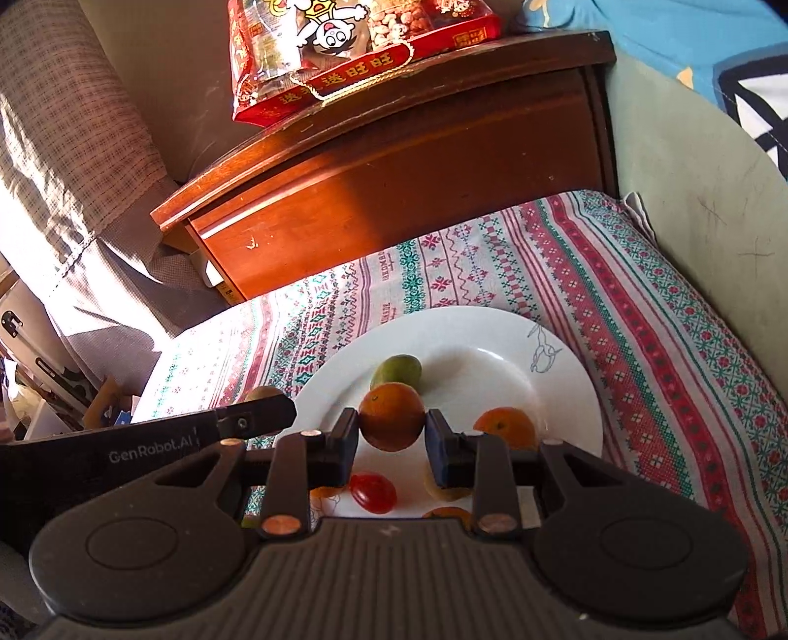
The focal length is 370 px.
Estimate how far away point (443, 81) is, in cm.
23.9
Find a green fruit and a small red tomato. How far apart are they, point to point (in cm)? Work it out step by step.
Green fruit: at (403, 369), depth ≈ 22.3 cm
Small red tomato: at (373, 492), depth ≈ 17.9 cm
Difference across the image ≈ 6.3 cm
Depth difference = 22.3 - 17.9 = 4.4 cm
Distance = √(difference across the image² + depth difference²) = √(6.3² + 4.4²) = 7.7 cm
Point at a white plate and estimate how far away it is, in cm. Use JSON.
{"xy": [482, 358], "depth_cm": 23.1}
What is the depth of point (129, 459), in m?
0.103
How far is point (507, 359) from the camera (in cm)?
22.0
